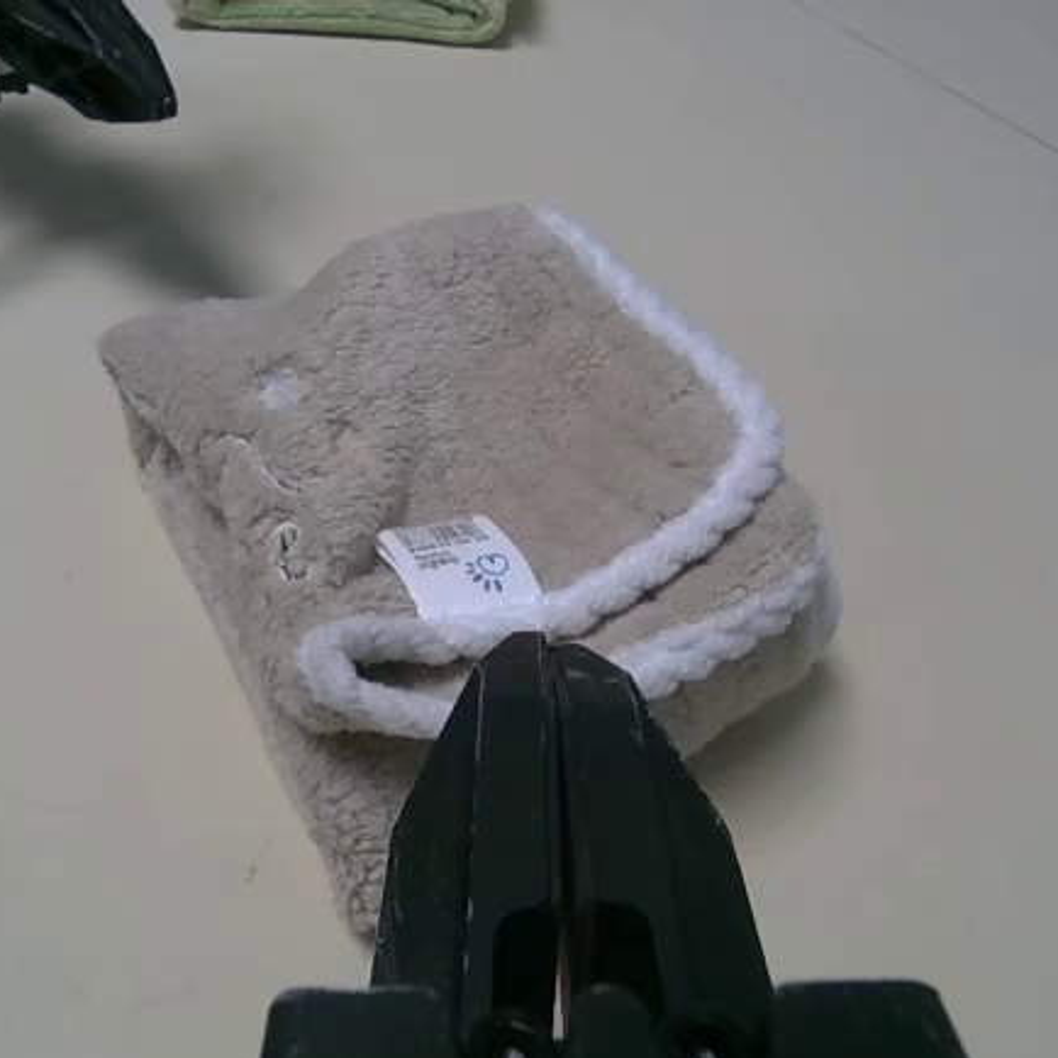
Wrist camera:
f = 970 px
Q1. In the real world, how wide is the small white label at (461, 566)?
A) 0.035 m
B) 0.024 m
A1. B

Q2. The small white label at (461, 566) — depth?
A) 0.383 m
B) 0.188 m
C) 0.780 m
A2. B

